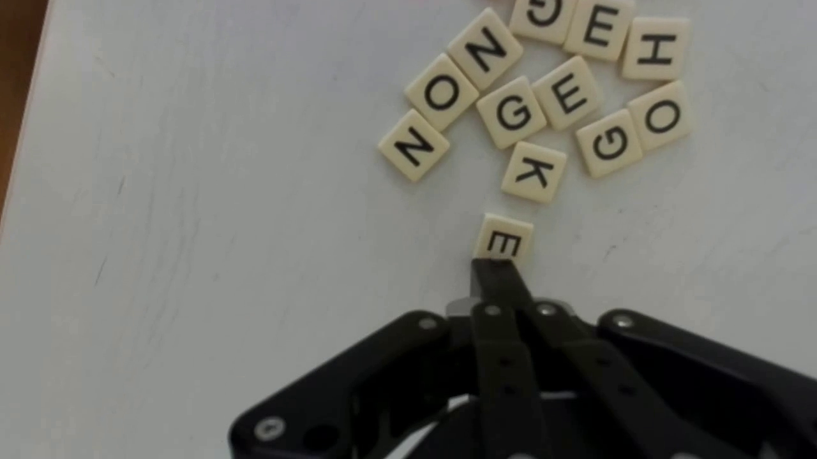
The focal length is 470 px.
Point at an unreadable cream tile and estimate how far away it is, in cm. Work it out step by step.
Location: (509, 109)
Opposite edges: (499, 88), (525, 137)
Apparent size = √((525 − 499)² + (137 − 88)²) = 55 px
True size ≈ 1.9 cm
Depth = focal length × true size ÷ apparent size = 470 × 1.9 ÷ 55 = 16.2 cm
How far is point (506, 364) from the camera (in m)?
0.097
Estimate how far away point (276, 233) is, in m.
0.179
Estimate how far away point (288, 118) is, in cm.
16.6
